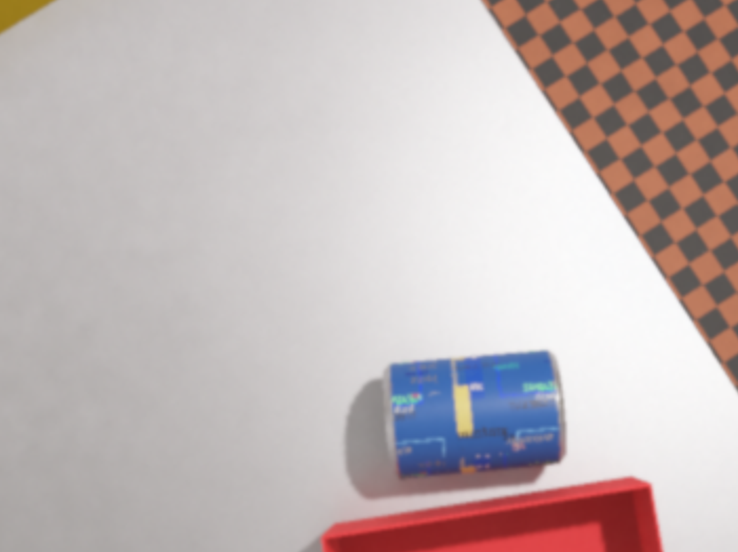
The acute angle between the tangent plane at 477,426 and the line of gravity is 78 degrees.
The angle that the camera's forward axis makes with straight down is 8 degrees.
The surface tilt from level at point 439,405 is 11 degrees.
